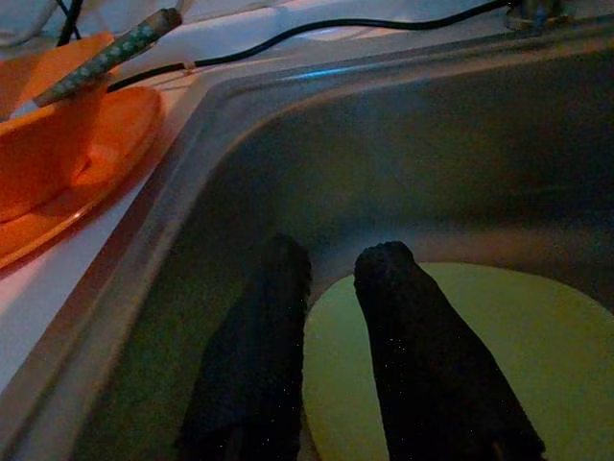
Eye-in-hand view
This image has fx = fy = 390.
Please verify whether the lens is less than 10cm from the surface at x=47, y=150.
No
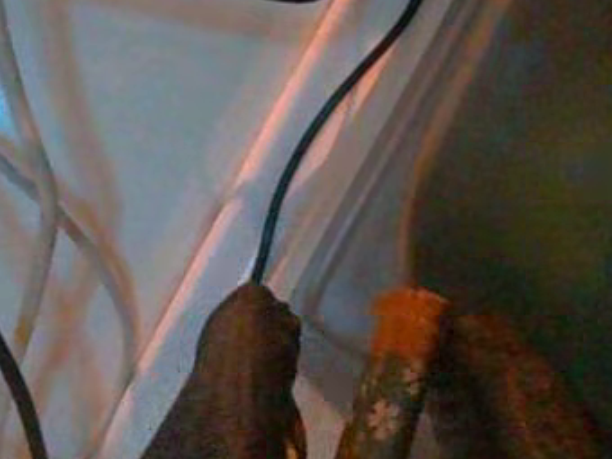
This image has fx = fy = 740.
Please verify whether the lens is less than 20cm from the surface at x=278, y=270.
No
